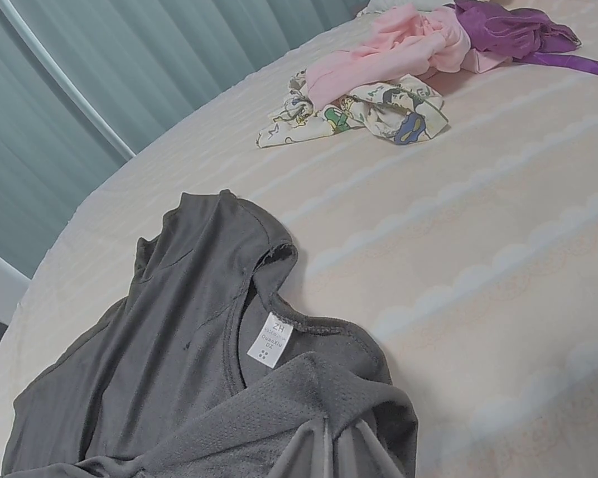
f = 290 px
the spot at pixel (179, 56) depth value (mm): 1315
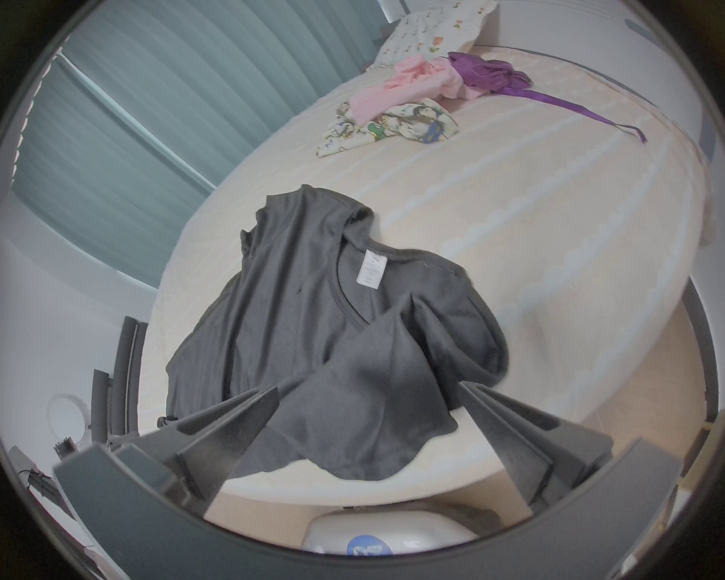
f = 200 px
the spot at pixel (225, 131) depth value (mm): 958
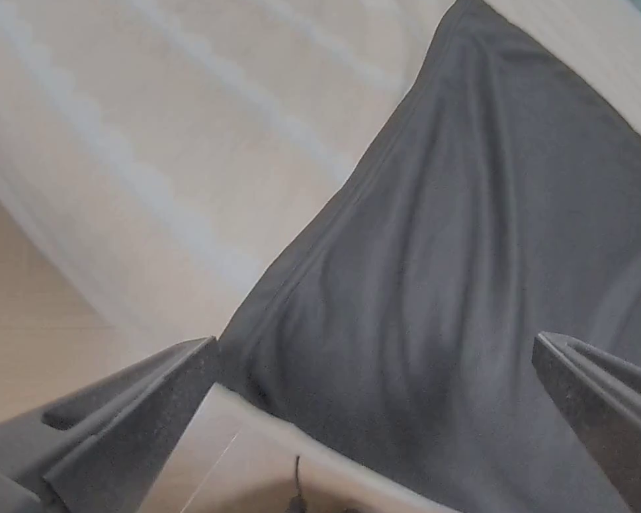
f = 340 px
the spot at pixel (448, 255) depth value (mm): 173
